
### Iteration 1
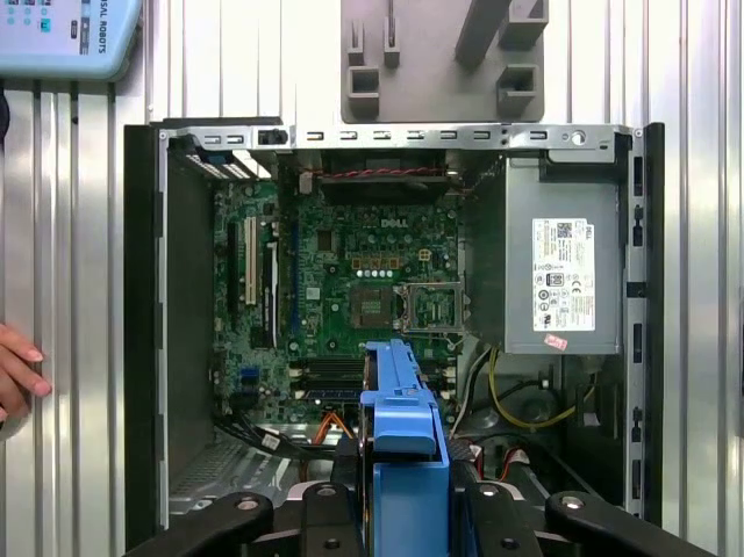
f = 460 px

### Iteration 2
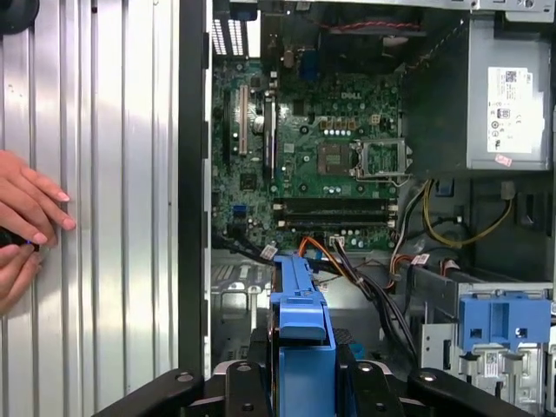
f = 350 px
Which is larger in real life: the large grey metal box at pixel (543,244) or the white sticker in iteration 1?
the large grey metal box
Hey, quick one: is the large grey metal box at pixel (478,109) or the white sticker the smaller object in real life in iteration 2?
the white sticker
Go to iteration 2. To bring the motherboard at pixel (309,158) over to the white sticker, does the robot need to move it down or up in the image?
up
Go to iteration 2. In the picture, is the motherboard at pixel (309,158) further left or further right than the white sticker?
left
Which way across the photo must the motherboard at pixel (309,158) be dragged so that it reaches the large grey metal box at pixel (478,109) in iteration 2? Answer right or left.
right
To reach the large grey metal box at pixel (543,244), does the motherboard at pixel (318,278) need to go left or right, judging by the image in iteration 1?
right
